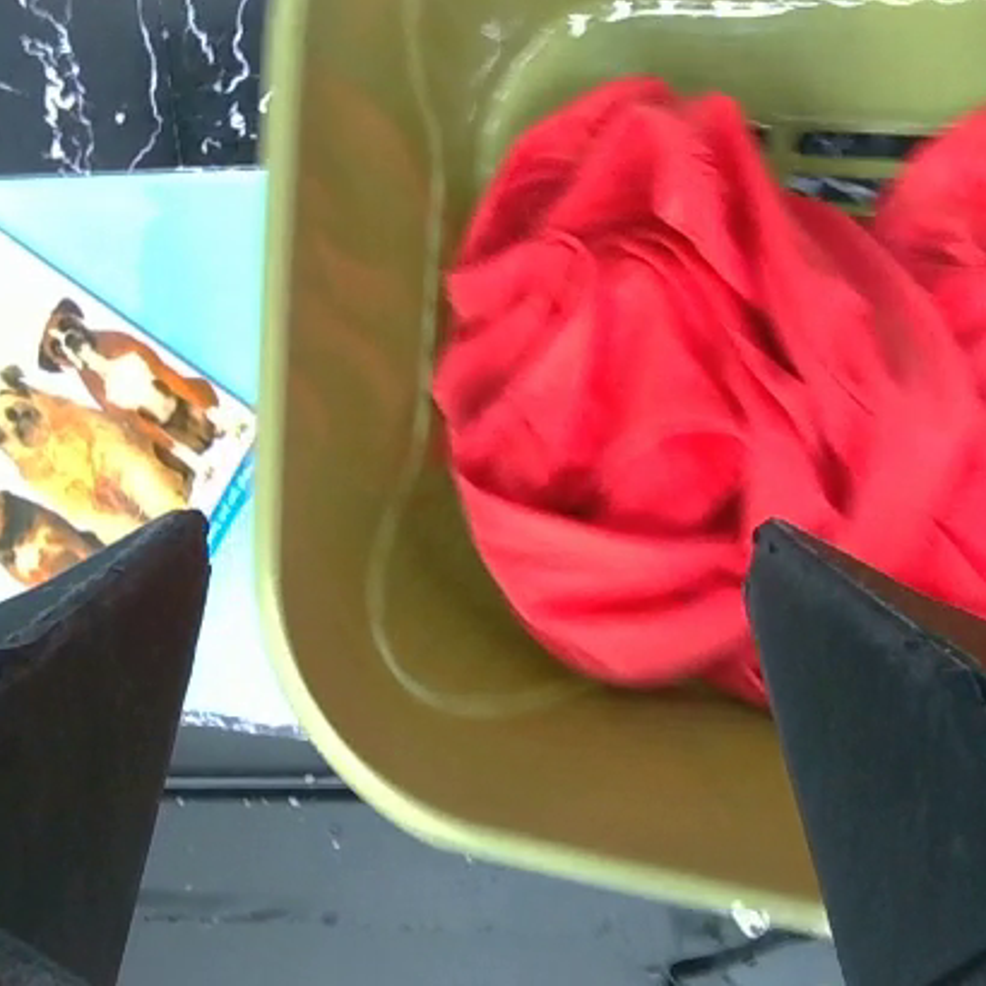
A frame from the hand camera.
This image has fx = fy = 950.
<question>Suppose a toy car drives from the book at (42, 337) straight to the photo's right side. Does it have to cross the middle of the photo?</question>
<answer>Yes</answer>
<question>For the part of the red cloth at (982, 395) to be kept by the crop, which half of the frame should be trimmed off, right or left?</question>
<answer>Left</answer>
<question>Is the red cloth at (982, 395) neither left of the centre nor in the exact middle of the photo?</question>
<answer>Yes</answer>
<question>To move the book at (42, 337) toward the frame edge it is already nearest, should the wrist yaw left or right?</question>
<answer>Right</answer>
